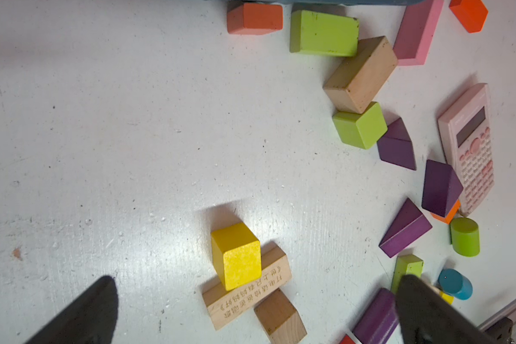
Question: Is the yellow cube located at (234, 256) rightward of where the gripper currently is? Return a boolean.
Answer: False

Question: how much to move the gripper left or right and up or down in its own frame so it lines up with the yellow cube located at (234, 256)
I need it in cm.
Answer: 1.5cm to the left, 7.9cm down

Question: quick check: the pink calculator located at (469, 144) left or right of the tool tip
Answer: Right

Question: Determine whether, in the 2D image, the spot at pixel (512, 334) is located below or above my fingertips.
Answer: Below

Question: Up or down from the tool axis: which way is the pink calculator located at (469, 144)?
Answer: Down

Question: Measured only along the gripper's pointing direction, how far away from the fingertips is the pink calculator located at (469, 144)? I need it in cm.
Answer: 23.8cm

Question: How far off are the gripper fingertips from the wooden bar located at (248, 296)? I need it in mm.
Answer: 157mm

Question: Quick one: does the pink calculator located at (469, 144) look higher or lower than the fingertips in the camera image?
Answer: Higher

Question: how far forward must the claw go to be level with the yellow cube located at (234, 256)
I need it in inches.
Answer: 3.2in

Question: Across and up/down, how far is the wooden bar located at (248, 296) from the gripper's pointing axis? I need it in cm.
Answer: 0.6cm to the left, 12.9cm down

